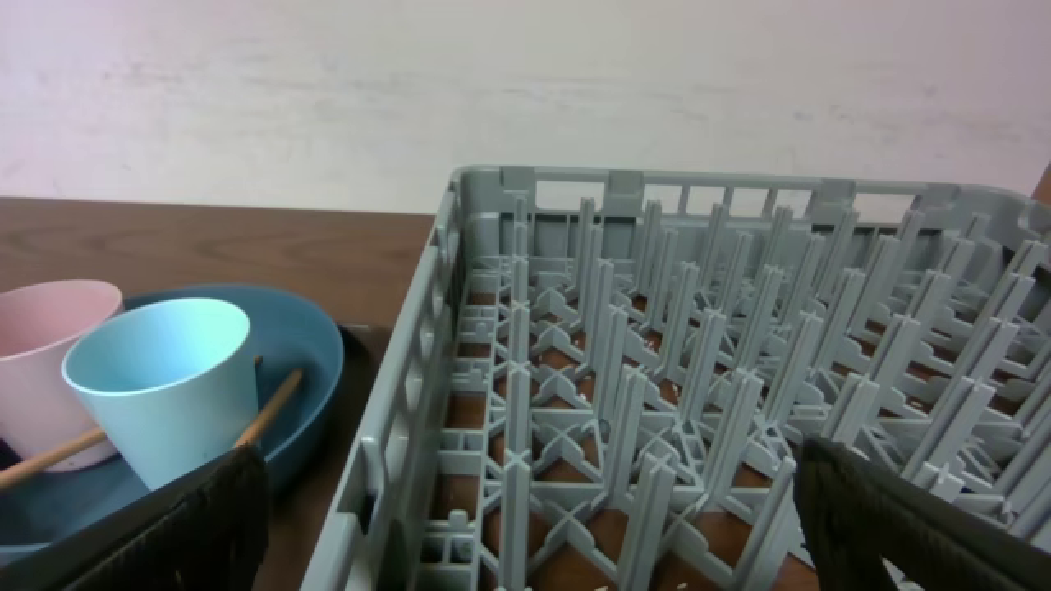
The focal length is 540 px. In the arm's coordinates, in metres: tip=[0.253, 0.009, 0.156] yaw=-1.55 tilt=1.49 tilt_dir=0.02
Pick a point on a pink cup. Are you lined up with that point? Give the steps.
Pink cup: at (53, 311)
Going straight down, the gripper lands: below the image
Error right in the image ≈ -0.258 m
Error up in the image ≈ 0.184 m
Image right, in the arm's axes = (cos(yaw), sin(yaw)) = (cos(-1.55), sin(-1.55)) = (0.021, -1.000)
Image up, in the arm's axes = (-sin(yaw), cos(yaw)) = (1.000, 0.021)
Move = error right × image right + error up × image up = -0.258 × (0.021, -1.000) + 0.184 × (1.000, 0.021) = (0.179, 0.262) m
Goal = tip + move = (0.253, 0.009) + (0.179, 0.262) = (0.432, 0.271) m
Length of the move = √(0.179² + 0.262²) = 0.317 m
Lined up (within 0.02 m)? 0.317 ≥ 0.02, so no
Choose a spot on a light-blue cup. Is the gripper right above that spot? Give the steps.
Light-blue cup: at (158, 370)
Going straight down, the gripper lands: below the image
Error right in the image ≈ -0.192 m
Error up in the image ≈ 0.160 m
Image right, in the arm's axes = (cos(yaw), sin(yaw)) = (cos(-1.55), sin(-1.55)) = (0.021, -1.000)
Image up, in the arm's axes = (-sin(yaw), cos(yaw)) = (1.000, 0.021)
Move = error right × image right + error up × image up = -0.192 × (0.021, -1.000) + 0.160 × (1.000, 0.021) = (0.156, 0.195) m
Goal = tip + move = (0.253, 0.009) + (0.156, 0.195) = (0.409, 0.204) m
Length of the move = √(0.156² + 0.195²) = 0.250 m
Lined up (within 0.02 m)? 0.250 ≥ 0.02, so no
